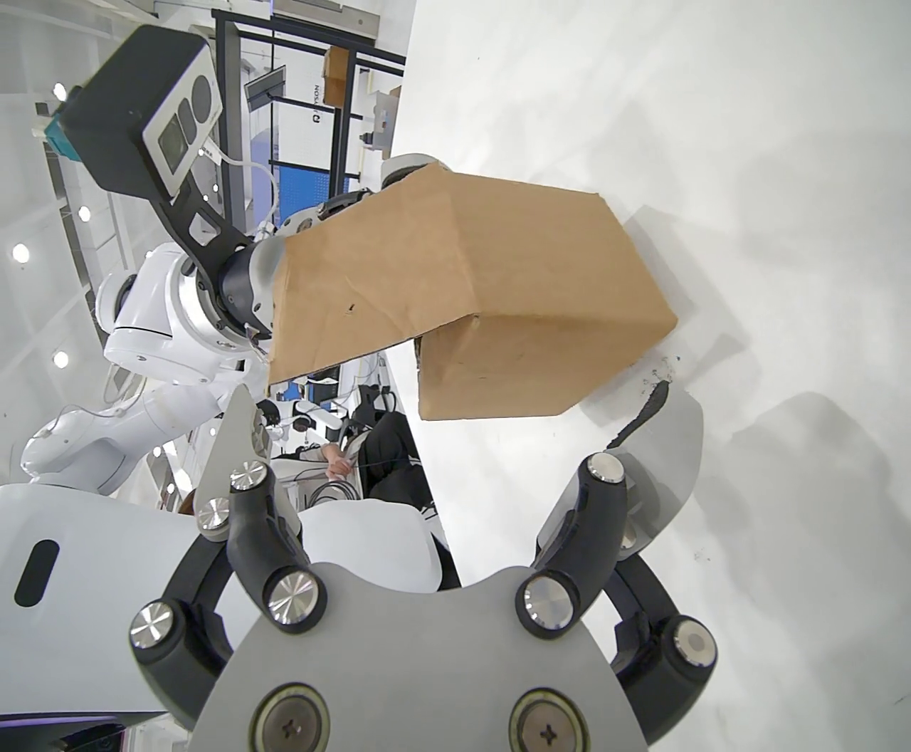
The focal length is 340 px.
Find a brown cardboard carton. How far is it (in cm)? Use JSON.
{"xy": [529, 296], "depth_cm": 11.2}
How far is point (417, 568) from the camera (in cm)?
45.9
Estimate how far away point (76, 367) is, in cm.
354.9
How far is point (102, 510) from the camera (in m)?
0.382
